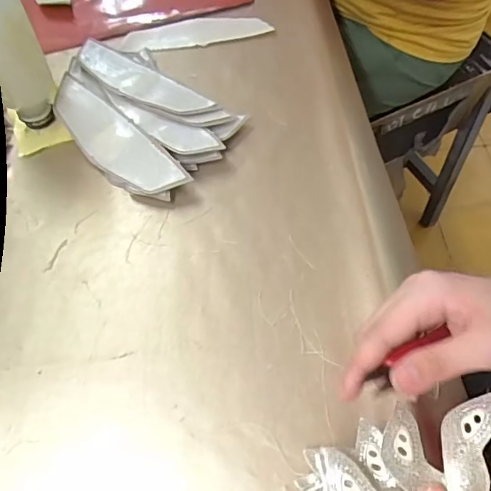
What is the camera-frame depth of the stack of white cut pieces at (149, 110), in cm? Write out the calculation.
Edges: (71, 59), (221, 158)
Real size across the line of sight ≈ 17.9 cm
Apparent size = √((221 − 71)² + (158 − 59)²) = 180 px
Focal length ≈ 490 px
Distance = focal length × real size / apparent size = 490 × 17.9 / 180 = 48.7 cm
